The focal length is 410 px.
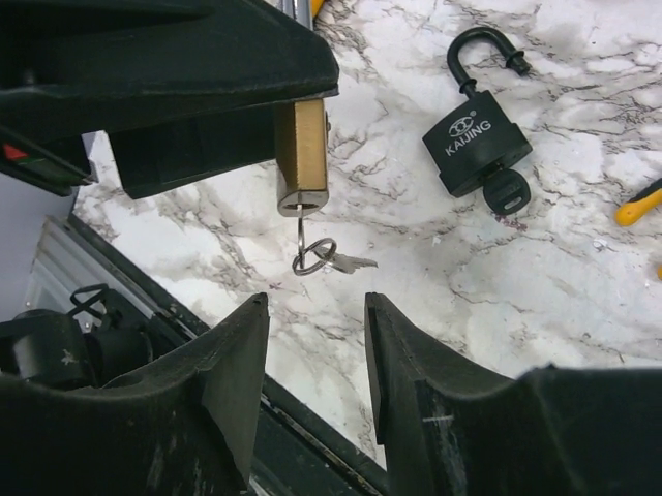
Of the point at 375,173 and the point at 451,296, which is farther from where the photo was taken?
the point at 375,173

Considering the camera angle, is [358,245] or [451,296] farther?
[358,245]

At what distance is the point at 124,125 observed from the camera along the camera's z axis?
0.102 m

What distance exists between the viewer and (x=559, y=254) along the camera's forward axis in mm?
255

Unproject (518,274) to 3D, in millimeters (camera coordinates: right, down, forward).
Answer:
(122, 16, 267)

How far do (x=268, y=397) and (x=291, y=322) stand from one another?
75mm

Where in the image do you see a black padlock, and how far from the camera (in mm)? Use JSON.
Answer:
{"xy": [477, 145], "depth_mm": 256}

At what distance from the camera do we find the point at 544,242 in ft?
0.852

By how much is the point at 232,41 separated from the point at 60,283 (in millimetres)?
590

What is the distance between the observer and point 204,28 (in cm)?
10.4

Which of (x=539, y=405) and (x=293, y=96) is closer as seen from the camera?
(x=539, y=405)

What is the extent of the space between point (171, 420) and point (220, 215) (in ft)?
1.214

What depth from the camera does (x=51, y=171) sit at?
0.122 metres

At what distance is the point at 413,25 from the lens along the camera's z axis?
0.313 meters

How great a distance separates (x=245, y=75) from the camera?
10.5 cm

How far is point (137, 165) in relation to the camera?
16.1 centimetres

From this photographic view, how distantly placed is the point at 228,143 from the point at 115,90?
0.250ft

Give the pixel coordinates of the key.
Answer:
(312, 251)

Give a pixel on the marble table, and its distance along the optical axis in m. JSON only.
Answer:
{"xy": [486, 301], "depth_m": 0.276}

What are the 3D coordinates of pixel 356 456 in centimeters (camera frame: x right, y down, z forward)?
(1.8, 16.4, 32.2)
